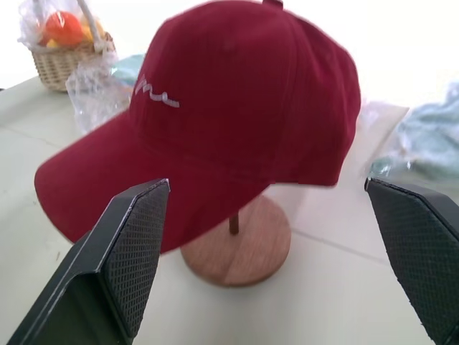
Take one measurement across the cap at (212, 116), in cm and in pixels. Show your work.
Actual span: about 23.0 cm
Endpoints: (36, 187), (352, 61)
Span in pixels = sqrt((352 - 36)^2 + (187 - 61)^2) = 340 px
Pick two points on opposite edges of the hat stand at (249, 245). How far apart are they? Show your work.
Actual span: about 12.5 cm
Endpoints: (202, 277), (288, 220)
Span in pixels = sqrt((288 - 202)^2 + (277 - 220)^2) = 103 px
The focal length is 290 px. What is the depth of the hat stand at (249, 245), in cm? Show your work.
Depth = focal length * actual span / span in pixels = 290 * 12.5 / 103 = 35.2 cm
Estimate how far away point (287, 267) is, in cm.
31.7
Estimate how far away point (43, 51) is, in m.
0.628
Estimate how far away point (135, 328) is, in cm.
7.0
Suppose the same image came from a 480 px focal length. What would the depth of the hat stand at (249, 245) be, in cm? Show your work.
Depth = focal length * actual span / span in pixels = 480 * 12.5 / 103 = 58.3 cm
